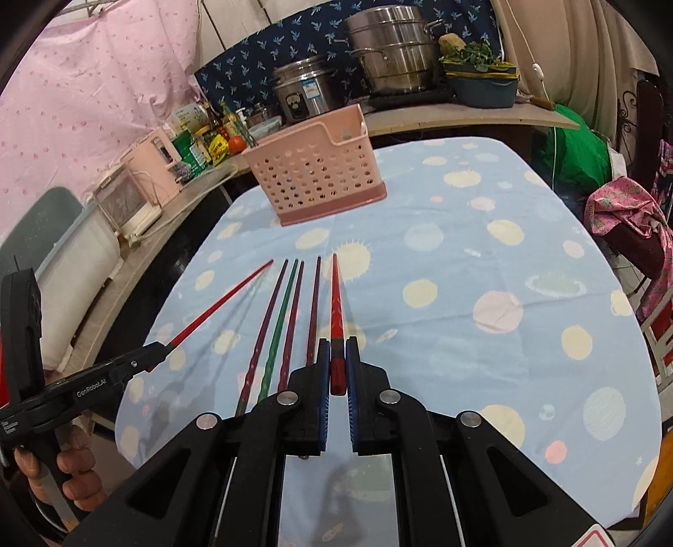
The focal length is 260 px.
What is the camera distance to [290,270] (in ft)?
1.125

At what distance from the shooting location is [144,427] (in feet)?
0.778

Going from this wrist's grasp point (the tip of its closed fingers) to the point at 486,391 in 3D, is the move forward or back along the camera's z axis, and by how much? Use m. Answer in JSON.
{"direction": "forward", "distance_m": 0.035}

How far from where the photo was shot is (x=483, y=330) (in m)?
0.197

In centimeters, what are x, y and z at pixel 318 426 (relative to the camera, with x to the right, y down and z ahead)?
(-0.6, 4.1, 6.6)

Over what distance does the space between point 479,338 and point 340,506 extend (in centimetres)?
17.5

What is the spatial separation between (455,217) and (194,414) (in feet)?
1.295

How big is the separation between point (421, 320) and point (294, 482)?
0.181m

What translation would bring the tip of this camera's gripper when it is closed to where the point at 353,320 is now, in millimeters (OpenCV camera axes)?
(14, 1, 126)

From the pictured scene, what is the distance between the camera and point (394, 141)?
60.1 cm

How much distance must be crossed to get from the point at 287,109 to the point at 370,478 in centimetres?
104.5

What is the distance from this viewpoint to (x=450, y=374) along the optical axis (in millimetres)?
186

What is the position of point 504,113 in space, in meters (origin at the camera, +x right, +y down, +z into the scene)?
(0.442, -0.451, 0.479)

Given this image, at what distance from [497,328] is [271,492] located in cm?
21.5

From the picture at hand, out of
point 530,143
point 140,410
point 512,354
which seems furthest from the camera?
point 530,143

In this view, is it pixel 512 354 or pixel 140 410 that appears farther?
pixel 140 410

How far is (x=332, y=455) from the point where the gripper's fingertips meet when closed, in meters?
0.108

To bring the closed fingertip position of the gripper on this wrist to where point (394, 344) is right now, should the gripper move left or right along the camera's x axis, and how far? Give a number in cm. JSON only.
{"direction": "right", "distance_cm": 4.9}

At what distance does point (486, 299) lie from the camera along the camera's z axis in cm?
21.4

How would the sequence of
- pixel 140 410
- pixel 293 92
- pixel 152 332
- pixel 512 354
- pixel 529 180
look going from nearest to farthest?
pixel 512 354, pixel 140 410, pixel 529 180, pixel 152 332, pixel 293 92

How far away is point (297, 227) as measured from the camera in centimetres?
41.2

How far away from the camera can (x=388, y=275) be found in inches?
10.93

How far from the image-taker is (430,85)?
62.5 cm

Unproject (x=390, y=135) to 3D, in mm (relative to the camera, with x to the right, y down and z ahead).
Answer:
(135, -379, 585)

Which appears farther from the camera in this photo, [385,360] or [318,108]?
[318,108]

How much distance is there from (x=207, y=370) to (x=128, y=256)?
481mm
